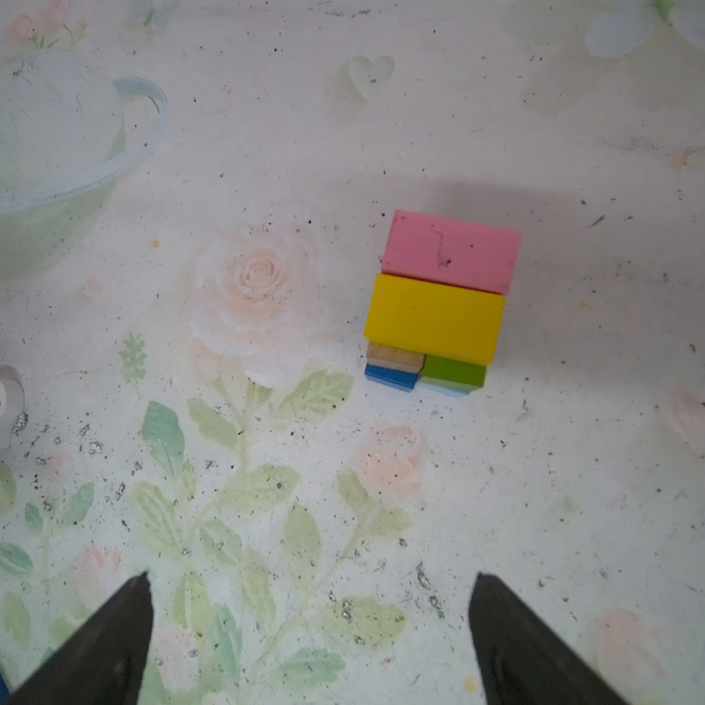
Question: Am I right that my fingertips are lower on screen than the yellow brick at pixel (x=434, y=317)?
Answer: Yes.

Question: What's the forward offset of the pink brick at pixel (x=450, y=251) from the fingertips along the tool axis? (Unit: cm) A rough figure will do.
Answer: Looks like 13 cm.

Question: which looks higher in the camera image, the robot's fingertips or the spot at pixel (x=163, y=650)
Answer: The robot's fingertips are higher in the camera image.

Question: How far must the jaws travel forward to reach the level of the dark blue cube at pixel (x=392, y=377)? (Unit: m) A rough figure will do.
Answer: About 0.14 m, forward only.

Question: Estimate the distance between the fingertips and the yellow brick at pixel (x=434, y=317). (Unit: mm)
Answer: Approximately 131 mm.

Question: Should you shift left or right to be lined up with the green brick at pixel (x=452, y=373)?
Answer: Looks like right.

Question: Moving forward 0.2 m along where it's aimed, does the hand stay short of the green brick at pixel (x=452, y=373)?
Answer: no

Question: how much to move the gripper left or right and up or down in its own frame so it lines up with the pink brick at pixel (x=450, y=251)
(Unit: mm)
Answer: It's 68 mm to the right and 51 mm up in the gripper's frame.

